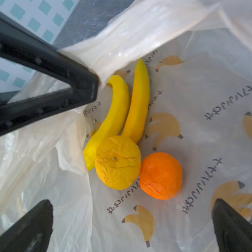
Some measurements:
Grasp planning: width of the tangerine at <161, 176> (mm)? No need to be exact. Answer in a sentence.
To fit around the tangerine at <161, 176>, the fingers should spread 59 millimetres.
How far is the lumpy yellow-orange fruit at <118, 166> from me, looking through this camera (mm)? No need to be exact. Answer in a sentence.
The lumpy yellow-orange fruit at <118, 166> is at a depth of 220 millimetres.
